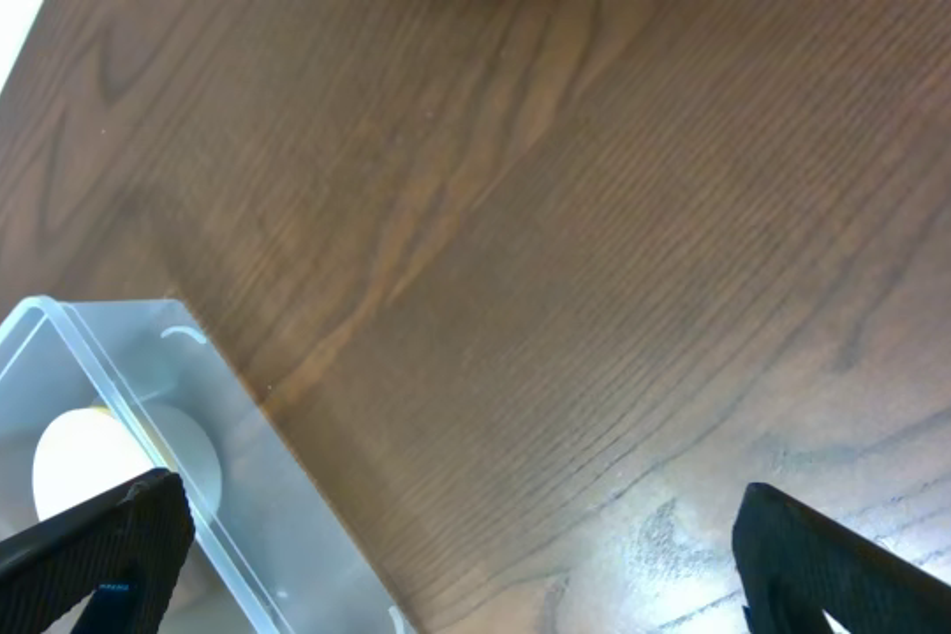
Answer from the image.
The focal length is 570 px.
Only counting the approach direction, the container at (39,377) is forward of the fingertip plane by 9.6 inches.
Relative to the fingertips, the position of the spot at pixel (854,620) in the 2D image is lower.
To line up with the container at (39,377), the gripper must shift left.
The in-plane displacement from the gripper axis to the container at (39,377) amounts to 10.7 inches to the left and 4.7 inches down.
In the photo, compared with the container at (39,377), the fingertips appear lower.
